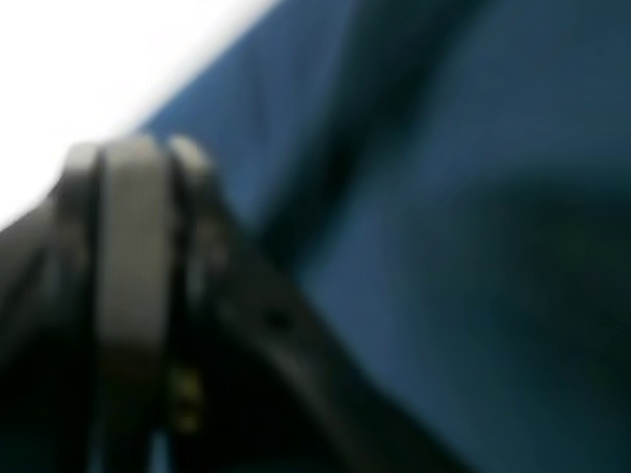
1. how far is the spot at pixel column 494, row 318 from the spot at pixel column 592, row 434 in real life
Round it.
around 3 centimeters
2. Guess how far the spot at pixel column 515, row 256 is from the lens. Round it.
around 17 centimeters
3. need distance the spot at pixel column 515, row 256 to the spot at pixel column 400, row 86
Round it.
around 4 centimeters
